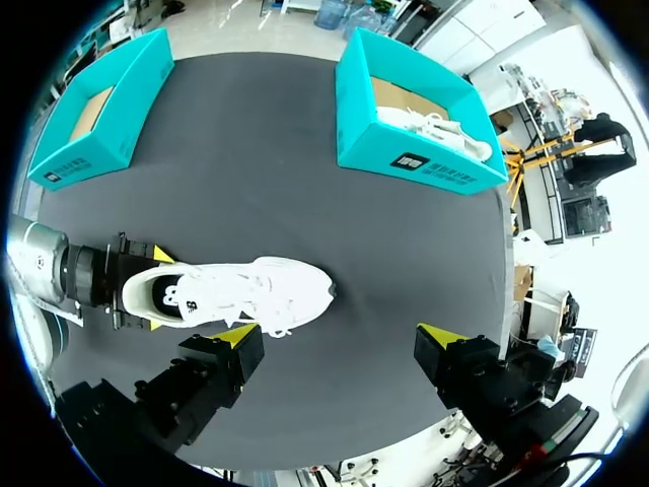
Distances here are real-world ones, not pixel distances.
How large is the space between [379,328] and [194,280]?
1.027 feet

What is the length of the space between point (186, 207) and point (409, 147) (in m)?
0.360

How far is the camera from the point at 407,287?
15.58 inches

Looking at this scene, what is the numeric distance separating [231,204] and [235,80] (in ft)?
0.938

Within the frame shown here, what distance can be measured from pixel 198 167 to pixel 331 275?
29.0 centimetres

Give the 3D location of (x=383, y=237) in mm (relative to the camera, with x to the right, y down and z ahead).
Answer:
(79, -22, 384)

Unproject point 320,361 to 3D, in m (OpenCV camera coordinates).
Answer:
(-0.034, 0.191, 0.328)

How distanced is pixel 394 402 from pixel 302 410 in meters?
0.207

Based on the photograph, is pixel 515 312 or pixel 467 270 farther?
pixel 515 312

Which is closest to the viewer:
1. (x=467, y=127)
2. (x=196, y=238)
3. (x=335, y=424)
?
(x=196, y=238)

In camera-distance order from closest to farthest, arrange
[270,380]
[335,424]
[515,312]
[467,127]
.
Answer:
[270,380] < [335,424] < [467,127] < [515,312]

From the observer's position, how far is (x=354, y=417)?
0.341 meters

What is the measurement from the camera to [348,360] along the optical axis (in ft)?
1.133

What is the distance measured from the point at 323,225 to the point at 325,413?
0.355 m

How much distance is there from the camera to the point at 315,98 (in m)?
0.356

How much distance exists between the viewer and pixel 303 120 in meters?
0.344

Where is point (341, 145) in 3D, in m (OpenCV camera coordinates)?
(0.001, -0.181, 0.341)

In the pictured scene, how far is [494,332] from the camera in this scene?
51.8cm

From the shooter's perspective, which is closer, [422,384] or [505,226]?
[422,384]

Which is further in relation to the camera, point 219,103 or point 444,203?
point 444,203

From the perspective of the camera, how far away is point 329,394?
328mm

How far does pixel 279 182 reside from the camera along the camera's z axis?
32.4 centimetres

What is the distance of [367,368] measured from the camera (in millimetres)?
357
